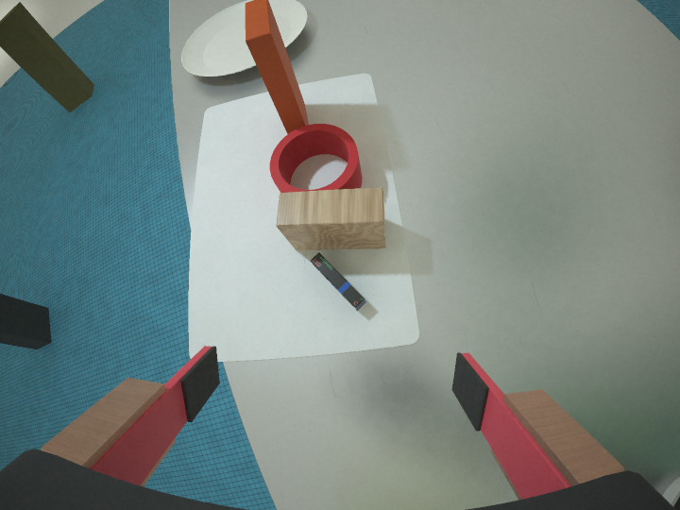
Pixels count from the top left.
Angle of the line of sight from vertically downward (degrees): 20
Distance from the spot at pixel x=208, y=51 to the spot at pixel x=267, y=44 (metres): 0.361
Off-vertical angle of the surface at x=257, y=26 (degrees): 90
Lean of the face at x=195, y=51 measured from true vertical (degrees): 59
